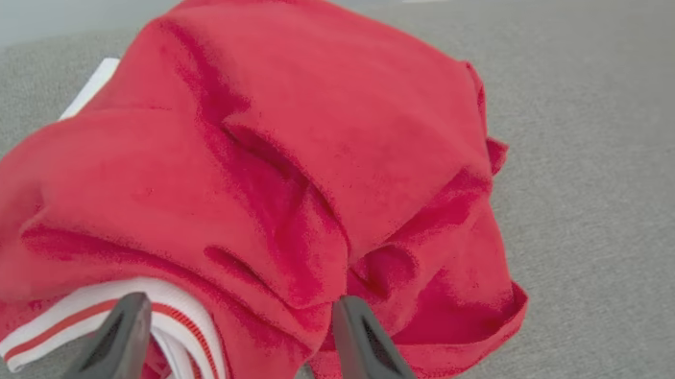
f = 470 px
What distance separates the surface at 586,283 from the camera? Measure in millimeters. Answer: 254 mm.
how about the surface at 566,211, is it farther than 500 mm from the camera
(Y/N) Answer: N.
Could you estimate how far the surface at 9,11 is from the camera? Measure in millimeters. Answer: 452 mm.
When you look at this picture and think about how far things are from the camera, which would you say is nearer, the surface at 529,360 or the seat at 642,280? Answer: The surface at 529,360.
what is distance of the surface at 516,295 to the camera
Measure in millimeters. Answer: 234 mm.
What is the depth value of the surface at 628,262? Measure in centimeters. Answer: 26.8 cm.
